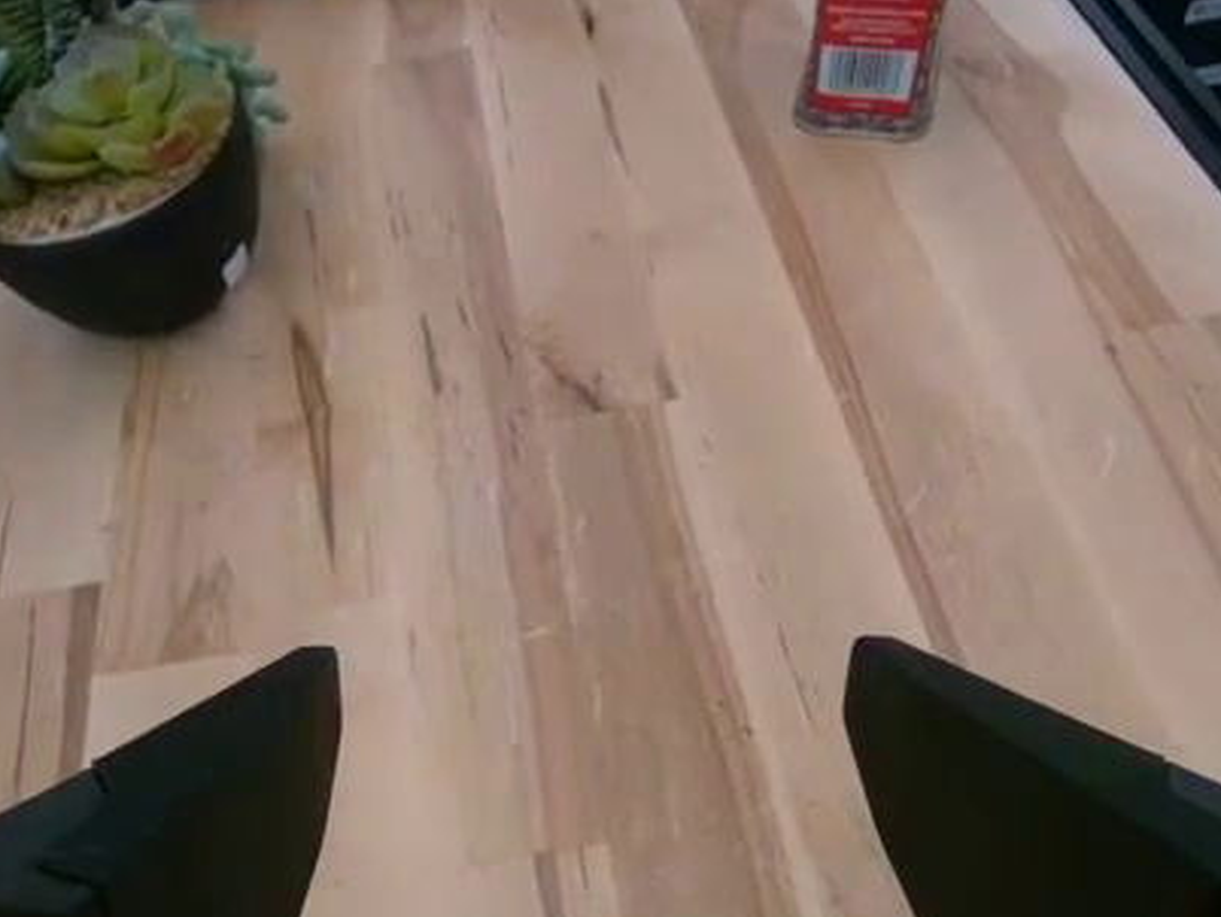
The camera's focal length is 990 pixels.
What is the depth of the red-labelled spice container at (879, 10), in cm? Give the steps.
Physical span ≈ 3.9 cm
Opposite edges: (815, 40), (935, 58)
Span in pixels = √((935 − 815)² + (58 − 40)²) = 121 px
Depth = focal length × physical span ÷ span in pixels = 990 × 3.9 ÷ 121 = 31.9 cm
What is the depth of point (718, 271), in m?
0.325
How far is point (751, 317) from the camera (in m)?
0.313
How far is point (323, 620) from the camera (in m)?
0.274
